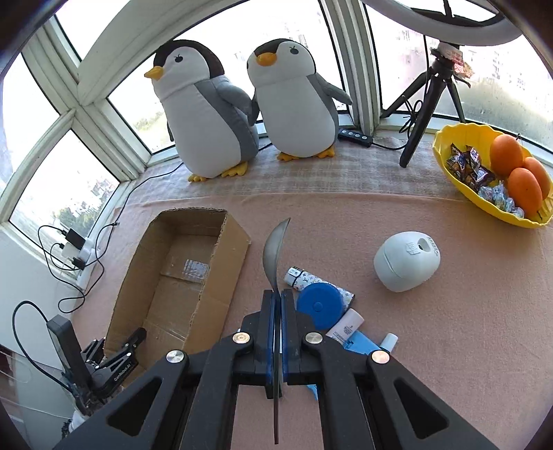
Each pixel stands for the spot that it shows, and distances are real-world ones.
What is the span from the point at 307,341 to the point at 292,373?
0.015m

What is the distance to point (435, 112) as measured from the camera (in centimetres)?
28.5

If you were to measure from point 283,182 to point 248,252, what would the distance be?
13.1 centimetres

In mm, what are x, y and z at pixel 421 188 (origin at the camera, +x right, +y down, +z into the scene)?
(208, -74, 251)

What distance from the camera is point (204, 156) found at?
367mm

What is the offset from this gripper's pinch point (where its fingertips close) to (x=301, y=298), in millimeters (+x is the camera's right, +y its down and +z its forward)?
(24, 24, 85)

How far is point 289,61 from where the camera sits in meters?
0.213

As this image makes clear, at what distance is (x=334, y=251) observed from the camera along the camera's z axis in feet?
0.817

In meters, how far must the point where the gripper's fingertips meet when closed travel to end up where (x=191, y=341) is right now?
0.119

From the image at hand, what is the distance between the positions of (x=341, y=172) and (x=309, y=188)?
2.32 inches

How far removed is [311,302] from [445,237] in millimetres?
186

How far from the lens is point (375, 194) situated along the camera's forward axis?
0.875 ft

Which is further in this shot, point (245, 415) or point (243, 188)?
point (243, 188)

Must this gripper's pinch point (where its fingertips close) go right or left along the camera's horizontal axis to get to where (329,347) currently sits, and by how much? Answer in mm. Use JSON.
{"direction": "right", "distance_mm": 18}

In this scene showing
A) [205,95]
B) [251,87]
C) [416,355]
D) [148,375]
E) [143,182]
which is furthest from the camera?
[143,182]

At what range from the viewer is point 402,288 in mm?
172

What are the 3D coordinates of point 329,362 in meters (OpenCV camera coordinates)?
(0.017, 0.041, 0.062)

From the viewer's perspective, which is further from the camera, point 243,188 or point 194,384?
point 243,188

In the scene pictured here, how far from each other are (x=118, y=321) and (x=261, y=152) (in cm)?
40.7

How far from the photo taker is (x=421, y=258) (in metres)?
0.157

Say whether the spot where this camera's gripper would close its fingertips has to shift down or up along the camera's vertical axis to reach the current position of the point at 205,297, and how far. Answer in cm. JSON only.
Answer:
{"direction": "down", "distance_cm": 2.3}

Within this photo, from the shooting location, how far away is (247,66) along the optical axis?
0.789ft

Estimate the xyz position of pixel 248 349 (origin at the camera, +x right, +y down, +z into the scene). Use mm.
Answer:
(-11, 41, 72)

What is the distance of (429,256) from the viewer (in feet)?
0.524

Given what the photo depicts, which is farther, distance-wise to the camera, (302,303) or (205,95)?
(205,95)

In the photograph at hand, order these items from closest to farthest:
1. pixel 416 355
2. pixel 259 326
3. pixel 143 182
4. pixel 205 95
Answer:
pixel 259 326
pixel 416 355
pixel 205 95
pixel 143 182

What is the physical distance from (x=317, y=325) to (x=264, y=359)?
5.72 inches
